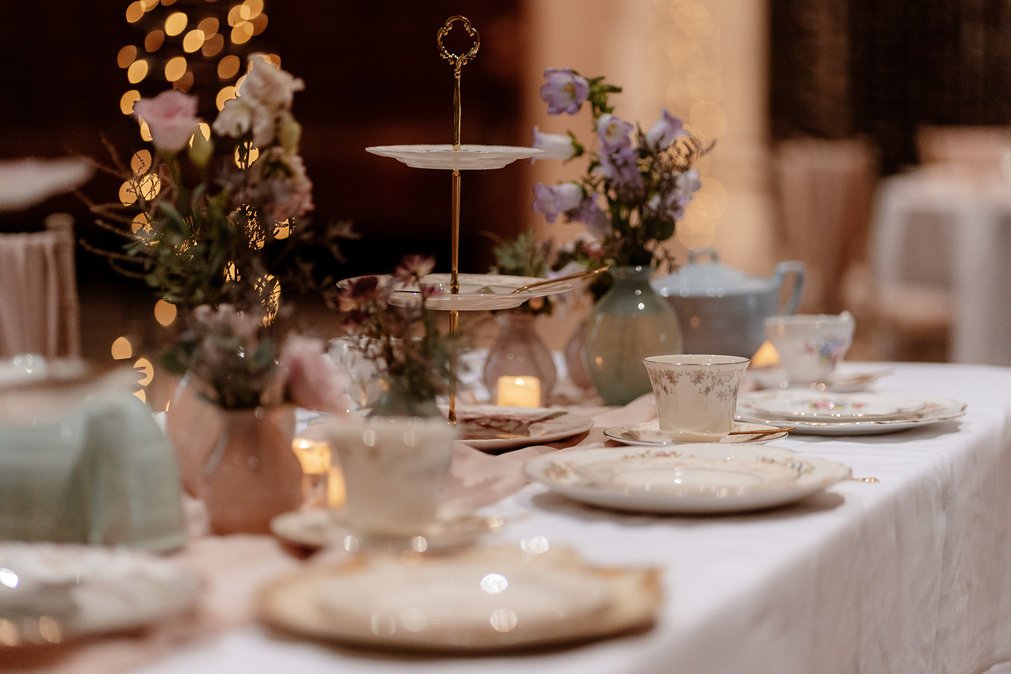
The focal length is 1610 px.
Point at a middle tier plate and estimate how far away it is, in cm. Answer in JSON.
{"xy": [470, 290], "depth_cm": 147.4}
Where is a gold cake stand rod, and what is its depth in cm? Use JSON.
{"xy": [454, 212], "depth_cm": 143.6}
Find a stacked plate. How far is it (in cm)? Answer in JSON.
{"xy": [685, 476], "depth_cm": 120.1}
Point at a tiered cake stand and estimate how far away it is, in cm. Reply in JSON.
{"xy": [457, 162], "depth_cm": 138.6}
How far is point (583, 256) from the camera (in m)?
1.73
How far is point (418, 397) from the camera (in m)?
1.20
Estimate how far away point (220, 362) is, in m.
1.12
